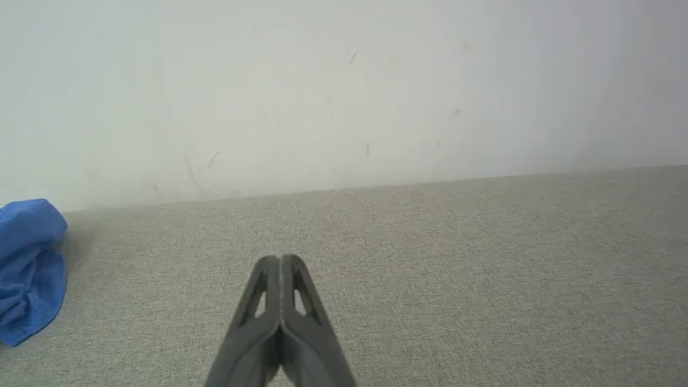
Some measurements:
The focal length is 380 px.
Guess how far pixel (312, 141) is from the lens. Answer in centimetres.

56.1 cm.

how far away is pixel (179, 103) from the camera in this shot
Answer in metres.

0.489 m.

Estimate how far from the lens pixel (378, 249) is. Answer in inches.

13.0 in.

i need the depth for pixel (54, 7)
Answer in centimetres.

39.5 cm.

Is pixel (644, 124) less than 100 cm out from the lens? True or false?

True.

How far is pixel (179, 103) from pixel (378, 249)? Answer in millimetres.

339 mm.

